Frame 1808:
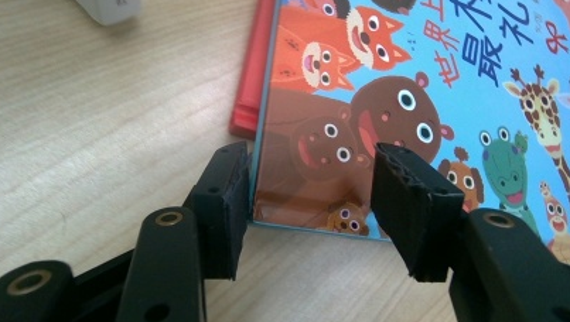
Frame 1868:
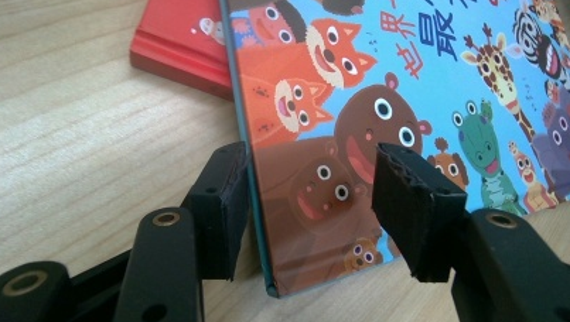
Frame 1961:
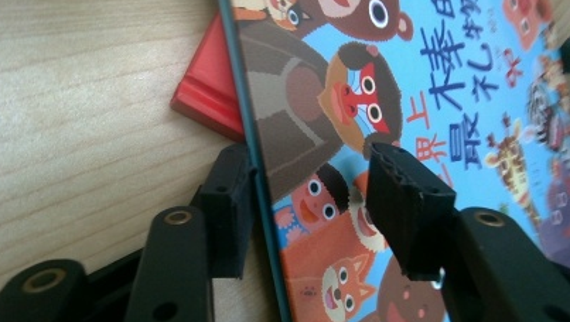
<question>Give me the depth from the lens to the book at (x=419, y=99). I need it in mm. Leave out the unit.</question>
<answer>125</answer>
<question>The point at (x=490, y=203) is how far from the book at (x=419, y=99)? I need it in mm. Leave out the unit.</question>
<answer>74</answer>
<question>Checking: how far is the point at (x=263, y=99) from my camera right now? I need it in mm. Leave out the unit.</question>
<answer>85</answer>
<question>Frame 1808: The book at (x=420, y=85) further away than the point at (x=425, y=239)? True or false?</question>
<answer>true</answer>
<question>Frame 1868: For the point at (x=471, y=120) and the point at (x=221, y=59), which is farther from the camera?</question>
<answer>point at (x=471, y=120)</answer>
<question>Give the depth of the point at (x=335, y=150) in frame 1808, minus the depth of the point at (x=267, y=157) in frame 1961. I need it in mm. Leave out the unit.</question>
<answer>21</answer>
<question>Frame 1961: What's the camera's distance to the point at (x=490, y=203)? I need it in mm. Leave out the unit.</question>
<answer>155</answer>
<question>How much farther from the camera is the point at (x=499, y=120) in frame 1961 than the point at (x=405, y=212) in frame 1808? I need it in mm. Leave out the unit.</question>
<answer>90</answer>
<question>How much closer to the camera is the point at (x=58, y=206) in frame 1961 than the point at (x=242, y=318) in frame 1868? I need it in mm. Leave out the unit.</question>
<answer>25</answer>
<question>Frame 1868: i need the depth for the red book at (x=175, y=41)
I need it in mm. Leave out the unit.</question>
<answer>106</answer>
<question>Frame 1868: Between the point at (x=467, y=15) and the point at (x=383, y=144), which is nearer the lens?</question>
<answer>point at (x=383, y=144)</answer>
